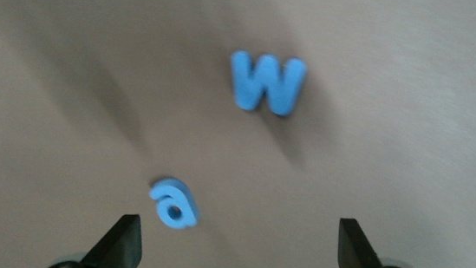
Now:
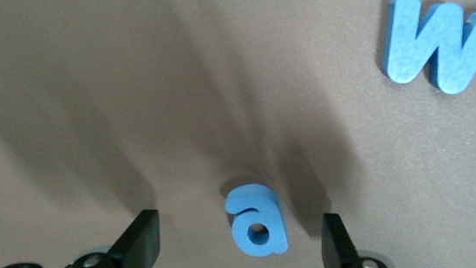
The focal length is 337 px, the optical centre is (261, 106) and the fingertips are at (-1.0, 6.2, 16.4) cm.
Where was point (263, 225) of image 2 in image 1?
[176, 206]
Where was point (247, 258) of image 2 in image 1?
[168, 228]
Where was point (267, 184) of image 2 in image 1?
[178, 178]
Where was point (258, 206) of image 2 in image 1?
[172, 194]
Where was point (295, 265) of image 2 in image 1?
[203, 235]
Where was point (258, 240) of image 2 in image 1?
[175, 217]
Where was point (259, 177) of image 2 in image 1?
[172, 174]
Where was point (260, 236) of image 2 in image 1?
[176, 214]
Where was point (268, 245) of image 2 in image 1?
[182, 220]
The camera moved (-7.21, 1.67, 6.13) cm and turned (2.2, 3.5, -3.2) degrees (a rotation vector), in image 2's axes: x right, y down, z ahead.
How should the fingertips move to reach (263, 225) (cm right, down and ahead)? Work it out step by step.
Same point in image 1: (176, 206)
Lens distortion: small
Without the rotation = (176, 206) rotated by (-2.2, -3.5, 3.2) degrees = (147, 217)
Parallax in x = 147 − 263 = -116 px
Pixels from centre = 147 − 261 = -114 px
Depth = (focal length × move right − pixels from centre × move ahead) ÷ parallax = (337 × (-7.21) − (-114) × 6.13) ÷ (-116) = (-2429.77 − (-698.82)) ÷ (-116) = -1730.95 ÷ (-116) = 14.9 cm
Right of the camera = (x − centre x) × depth ÷ focal length = (263 − 261) × 14.9 ÷ 337 = 0.1 cm
Down from the camera = (y − centre y) × depth ÷ focal length = (225 − 106) × 14.9 ÷ 337 = 5.3 cm
From the fingertips = (right, down, depth) − fingertips = (0.1, 5.3, 14.9) − (-1.0, 6.2, 16.4) = (1.1, -0.9, -1.5) cm
If I closed now, would that point be between the fingertips? maybe
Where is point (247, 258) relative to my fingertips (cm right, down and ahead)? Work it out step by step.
Same point in image 1: (168, 228)
Lens distortion: small
Without the rotation = (168, 228) rotated by (-2.2, -3.5, 3.2) degrees = (137, 239)
Parallax in x = 137 − 247 = -110 px
Pixels from centre = 137 − 261 = -124 px
Depth = (focal length × move right − pixels from centre × move ahead) ÷ parallax = (337 × (-7.21) − (-124) × 6.13) ÷ (-110) = (-2429.77 − (-760.12)) ÷ (-110) = -1669.65 ÷ (-110) = 15.2 cm
Right of the camera = (x − centre x) × depth ÷ focal length = (247 − 261) × 15.2 ÷ 337 = -0.6 cm
Down from the camera = (y − centre y) × depth ÷ focal length = (258 − 106) × 15.2 ÷ 337 = 6.9 cm
From the fingertips = (right, down, depth) − fingertips = (-0.6, 6.9, 15.2) − (-1.0, 6.2, 16.4) = (0.4, 0.7, -1.2) cm
If I closed now, would that point be between the fingertips? yes
